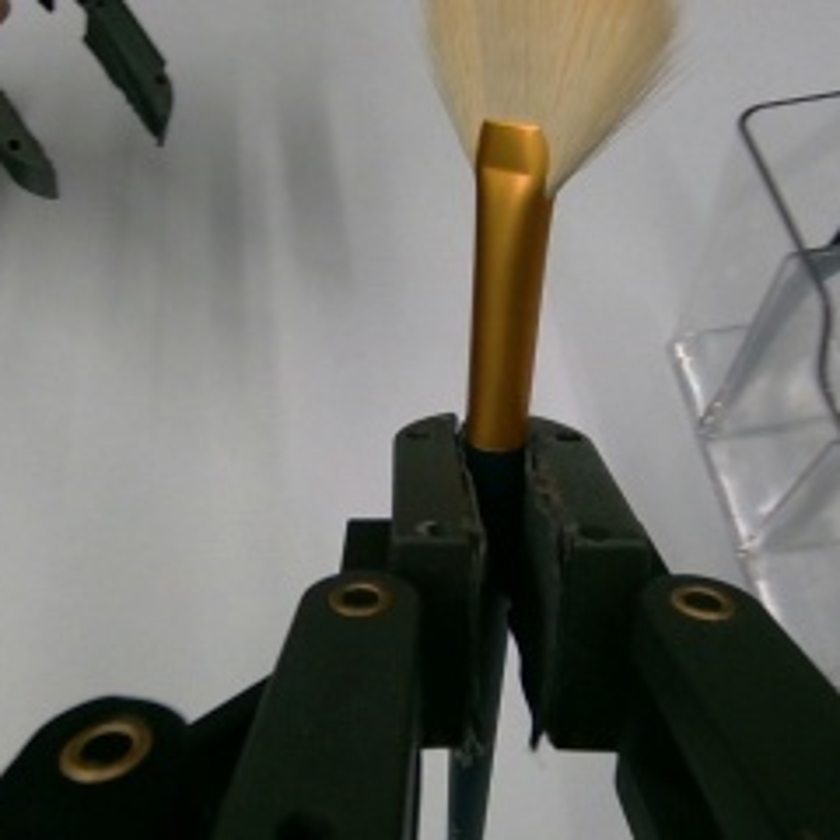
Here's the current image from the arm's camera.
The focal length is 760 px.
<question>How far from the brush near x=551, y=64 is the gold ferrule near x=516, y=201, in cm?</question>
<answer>1.4 centimetres</answer>
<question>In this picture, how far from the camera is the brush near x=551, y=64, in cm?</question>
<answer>7.8 centimetres</answer>
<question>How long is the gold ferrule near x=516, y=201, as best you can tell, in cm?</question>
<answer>3.8 centimetres</answer>
